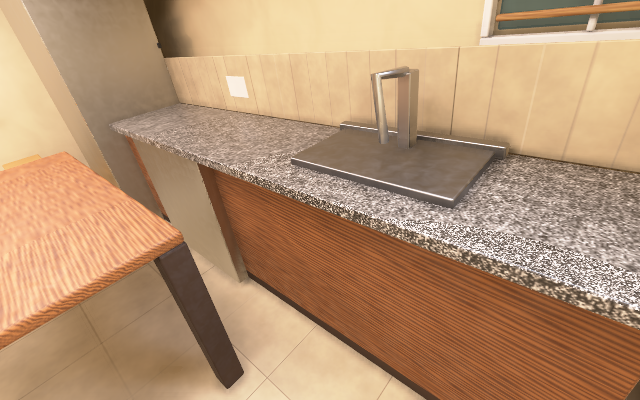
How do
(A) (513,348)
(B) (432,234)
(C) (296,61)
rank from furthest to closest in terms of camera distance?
(C) (296,61)
(A) (513,348)
(B) (432,234)

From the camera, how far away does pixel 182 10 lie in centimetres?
243.3

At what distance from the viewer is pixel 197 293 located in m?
1.135

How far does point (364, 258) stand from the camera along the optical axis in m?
1.099

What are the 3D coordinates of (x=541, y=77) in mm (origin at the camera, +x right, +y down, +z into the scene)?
(669, -370, 931)

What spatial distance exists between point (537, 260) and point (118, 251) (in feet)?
3.723

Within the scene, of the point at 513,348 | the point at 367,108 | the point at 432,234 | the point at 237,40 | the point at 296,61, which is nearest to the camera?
the point at 432,234

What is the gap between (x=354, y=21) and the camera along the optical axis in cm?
153.0

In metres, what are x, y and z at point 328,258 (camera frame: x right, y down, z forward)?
(0.035, 0.238, 1.257)

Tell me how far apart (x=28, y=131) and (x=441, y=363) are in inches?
146.71

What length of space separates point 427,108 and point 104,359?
6.568 feet

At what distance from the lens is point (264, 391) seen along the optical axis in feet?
4.522

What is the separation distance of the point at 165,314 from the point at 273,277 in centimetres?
70.5

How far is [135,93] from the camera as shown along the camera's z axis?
2.341 m

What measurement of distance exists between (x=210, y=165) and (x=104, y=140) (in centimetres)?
140.2

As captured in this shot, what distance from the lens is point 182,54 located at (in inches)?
107.76

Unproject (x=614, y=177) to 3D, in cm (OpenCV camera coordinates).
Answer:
(84.4, -6.4, 88.4)

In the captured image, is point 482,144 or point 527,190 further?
point 482,144

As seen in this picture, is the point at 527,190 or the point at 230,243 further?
the point at 230,243

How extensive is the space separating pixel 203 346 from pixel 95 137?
1.836m

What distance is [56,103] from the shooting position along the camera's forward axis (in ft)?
8.304

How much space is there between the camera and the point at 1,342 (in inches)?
29.38

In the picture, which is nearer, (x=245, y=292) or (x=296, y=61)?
(x=296, y=61)
